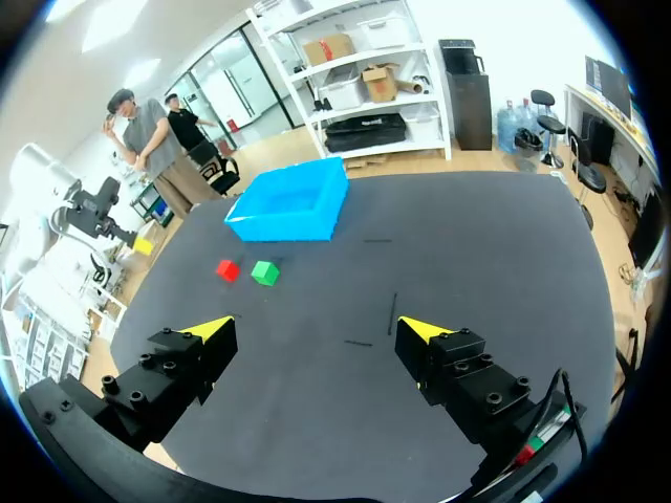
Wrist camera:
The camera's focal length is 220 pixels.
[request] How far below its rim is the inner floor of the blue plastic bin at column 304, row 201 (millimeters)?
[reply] Roughly 71 millimeters.
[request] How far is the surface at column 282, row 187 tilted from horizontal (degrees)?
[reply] Roughly 85 deg.
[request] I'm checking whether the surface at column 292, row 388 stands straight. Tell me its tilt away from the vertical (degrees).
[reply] Roughly 90 deg.
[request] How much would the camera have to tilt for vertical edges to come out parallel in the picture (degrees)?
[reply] Roughly 46 deg.
